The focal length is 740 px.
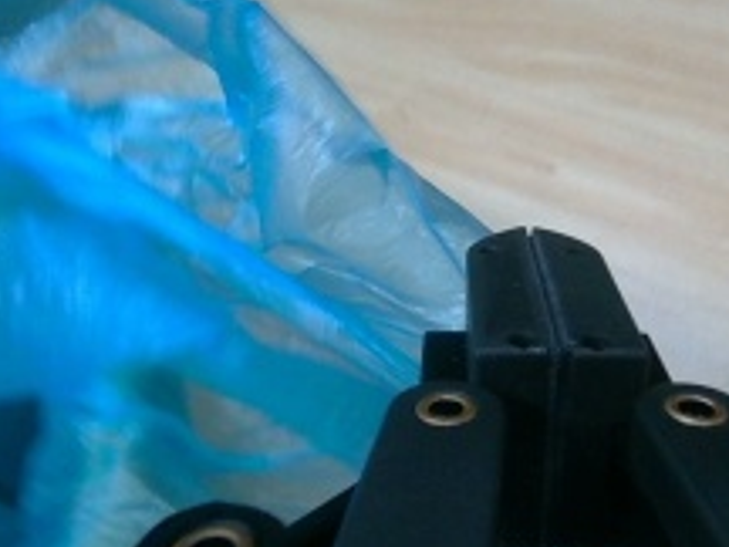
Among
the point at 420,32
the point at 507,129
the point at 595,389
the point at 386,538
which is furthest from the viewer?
the point at 420,32

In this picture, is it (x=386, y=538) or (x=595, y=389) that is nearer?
(x=386, y=538)

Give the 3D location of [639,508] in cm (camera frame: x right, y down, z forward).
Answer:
(2.9, 2.5, 7.4)

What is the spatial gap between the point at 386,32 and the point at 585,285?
1.269 feet

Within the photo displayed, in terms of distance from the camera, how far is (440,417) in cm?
7.1

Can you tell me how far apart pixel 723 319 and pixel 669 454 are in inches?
9.31

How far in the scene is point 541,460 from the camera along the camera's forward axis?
0.080m

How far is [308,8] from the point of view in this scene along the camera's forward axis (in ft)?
1.609

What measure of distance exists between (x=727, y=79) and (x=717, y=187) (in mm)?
67

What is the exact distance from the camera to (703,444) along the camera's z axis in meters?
0.064

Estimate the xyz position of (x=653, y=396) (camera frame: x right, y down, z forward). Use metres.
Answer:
(0.029, 0.013, 0.072)

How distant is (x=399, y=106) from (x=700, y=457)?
14.25 inches

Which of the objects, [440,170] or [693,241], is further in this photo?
[440,170]

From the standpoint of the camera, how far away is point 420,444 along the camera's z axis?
6.7 cm

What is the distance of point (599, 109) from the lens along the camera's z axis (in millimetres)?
352

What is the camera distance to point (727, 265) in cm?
28.2

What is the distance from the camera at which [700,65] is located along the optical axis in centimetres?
34.3

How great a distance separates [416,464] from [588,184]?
290 millimetres

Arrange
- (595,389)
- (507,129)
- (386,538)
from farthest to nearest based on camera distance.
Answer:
1. (507,129)
2. (595,389)
3. (386,538)

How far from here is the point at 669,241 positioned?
29.8 cm

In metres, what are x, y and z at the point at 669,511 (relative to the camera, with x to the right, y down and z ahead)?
(0.027, 0.021, 0.062)
